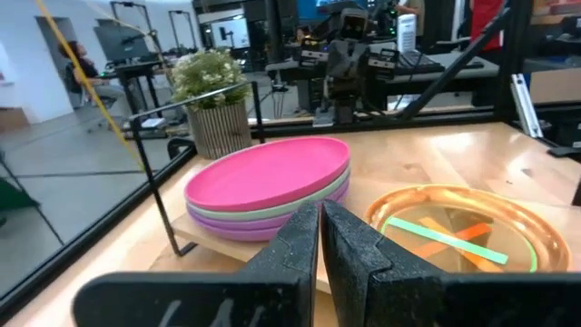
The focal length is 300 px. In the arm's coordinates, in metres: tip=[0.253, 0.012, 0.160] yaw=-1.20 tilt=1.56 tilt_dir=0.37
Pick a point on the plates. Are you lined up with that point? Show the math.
Plates: pixel (263, 219)
Going straight down, the gripper lands: below the picture
Error right in the picture ≈ -0.048 m
Error up in the picture ≈ 0.137 m
Picture right, in the arm's axes = (cos(yaw), sin(yaw)) = (cos(-1.20), sin(-1.20)) = (0.362, -0.932)
Picture up, in the arm's axes = (-sin(yaw), cos(yaw)) = (0.932, 0.362)
Move = error right · picture right + error up · picture up = -0.048 · (0.362, -0.932) + 0.137 · (0.932, 0.362) = (0.110, 0.094) m
Goal = tip + move = (0.253, 0.012) + (0.110, 0.094) = (0.363, 0.106) m
Length of the move = √(0.110² + 0.094²) = 0.145 m
Lined up (within 0.02 m)? 0.145 ≥ 0.02, so no
